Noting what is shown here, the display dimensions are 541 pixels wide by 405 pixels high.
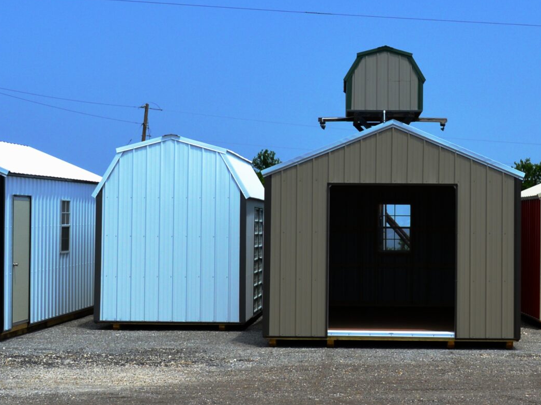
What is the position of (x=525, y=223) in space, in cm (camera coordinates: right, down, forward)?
(465, 38, 2070)

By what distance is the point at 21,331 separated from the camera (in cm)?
1803

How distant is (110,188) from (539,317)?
7644mm

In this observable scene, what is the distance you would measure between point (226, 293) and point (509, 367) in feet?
19.0

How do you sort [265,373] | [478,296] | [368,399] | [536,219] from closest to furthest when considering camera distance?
1. [368,399]
2. [265,373]
3. [478,296]
4. [536,219]

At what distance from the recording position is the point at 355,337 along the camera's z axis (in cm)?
1628

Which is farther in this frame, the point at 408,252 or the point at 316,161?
the point at 408,252

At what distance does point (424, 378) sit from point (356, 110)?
1168 centimetres

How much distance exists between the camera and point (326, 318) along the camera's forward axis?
641 inches

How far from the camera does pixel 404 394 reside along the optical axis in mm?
11593

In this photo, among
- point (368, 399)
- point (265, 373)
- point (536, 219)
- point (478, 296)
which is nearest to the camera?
point (368, 399)

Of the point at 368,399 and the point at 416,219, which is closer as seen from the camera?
the point at 368,399

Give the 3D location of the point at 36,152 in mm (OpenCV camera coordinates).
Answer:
(-4889, -1037, 23714)

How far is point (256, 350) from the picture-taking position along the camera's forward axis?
52.4 feet

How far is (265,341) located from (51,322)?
4.52m

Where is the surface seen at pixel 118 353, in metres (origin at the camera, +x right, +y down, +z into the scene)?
(-2.05, 2.04, 15.37)

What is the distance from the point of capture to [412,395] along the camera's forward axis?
11.5 metres

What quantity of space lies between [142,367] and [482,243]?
5401 millimetres

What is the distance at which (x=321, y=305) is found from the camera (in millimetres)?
16339

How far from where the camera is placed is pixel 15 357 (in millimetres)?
14950

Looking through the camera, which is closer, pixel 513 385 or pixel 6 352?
pixel 513 385

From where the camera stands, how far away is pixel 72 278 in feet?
68.4

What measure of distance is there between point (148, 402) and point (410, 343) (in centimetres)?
656
